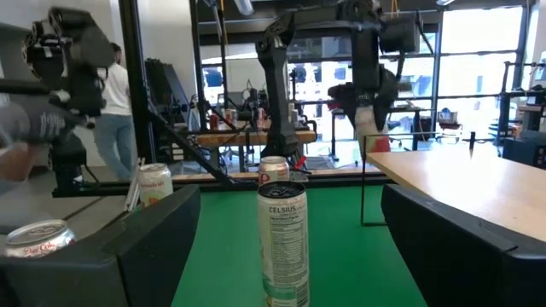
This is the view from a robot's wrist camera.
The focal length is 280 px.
(1) If this photo were printed on thin paper and held up to a light, would the tall white can at (x=281, y=194) look to the left or right of the red-and-white can at (x=40, y=238) when seen from the front?
Solution: Right.
(2) To put a marker next to the red-and-white can at (x=40, y=238) on the side nearest the tall white can at (x=281, y=194), should it go on the left or right of the red-and-white can at (x=40, y=238) in the photo?
Solution: Right.
